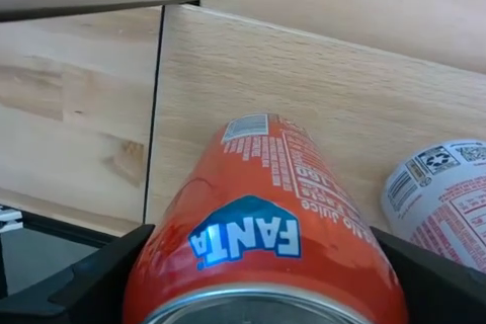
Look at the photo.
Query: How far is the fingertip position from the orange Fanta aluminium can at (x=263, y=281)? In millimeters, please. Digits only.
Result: 55
